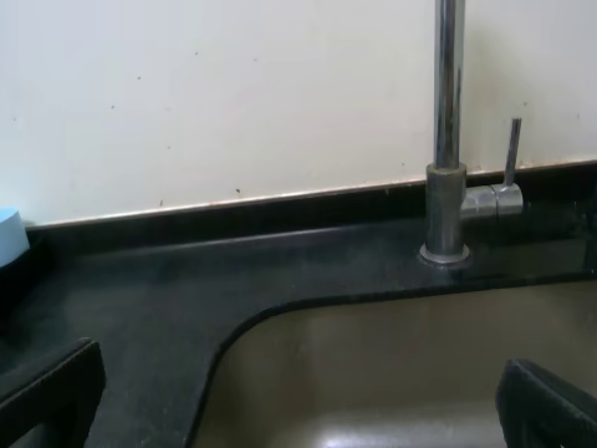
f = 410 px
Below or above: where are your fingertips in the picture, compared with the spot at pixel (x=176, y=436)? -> In the picture, the fingertips are above the spot at pixel (x=176, y=436).
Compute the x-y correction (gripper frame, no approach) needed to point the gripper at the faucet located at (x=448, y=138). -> Go 5.1 inches right and 1.1 inches down.
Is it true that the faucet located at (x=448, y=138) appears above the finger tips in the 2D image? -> Yes.
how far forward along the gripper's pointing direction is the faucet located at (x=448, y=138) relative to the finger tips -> That'd be 11.8 inches.
